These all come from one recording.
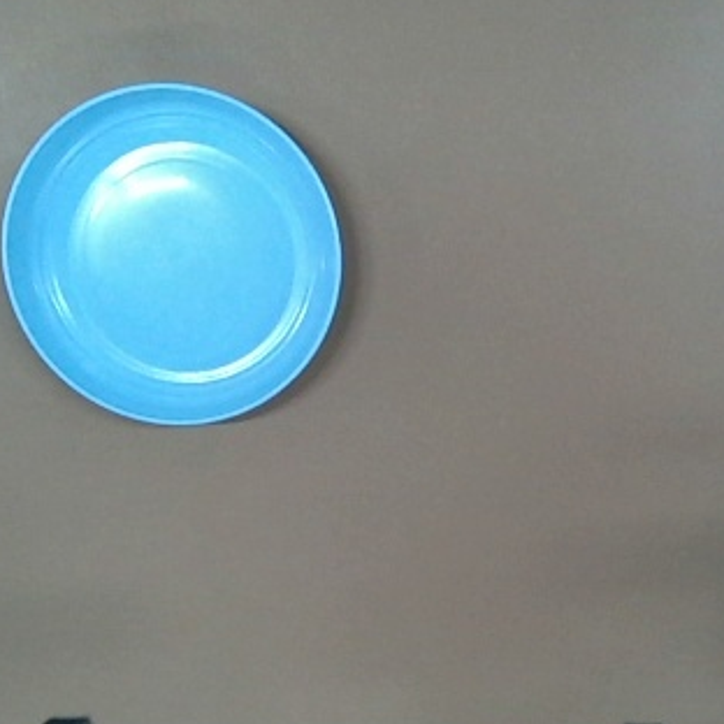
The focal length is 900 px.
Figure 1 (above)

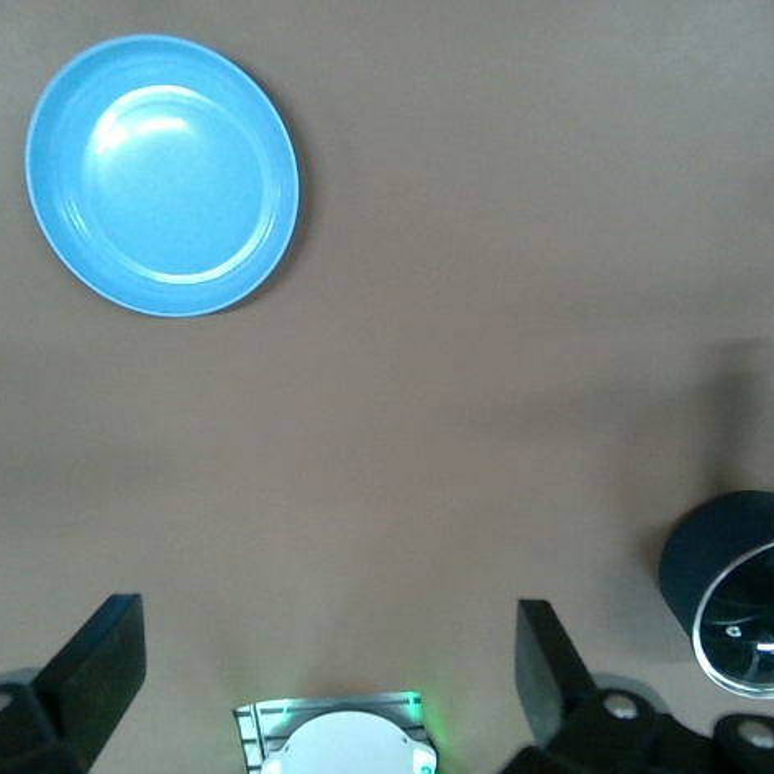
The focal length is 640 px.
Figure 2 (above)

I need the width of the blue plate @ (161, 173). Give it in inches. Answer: 8.0 inches
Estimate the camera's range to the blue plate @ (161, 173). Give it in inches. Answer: 19.0 inches
